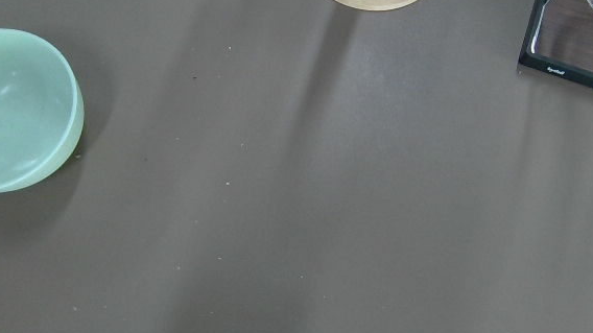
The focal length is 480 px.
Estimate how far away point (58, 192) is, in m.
0.41
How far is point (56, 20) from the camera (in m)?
0.46
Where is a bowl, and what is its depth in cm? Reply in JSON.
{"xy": [37, 113], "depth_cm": 42.4}
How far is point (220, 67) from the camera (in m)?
0.45
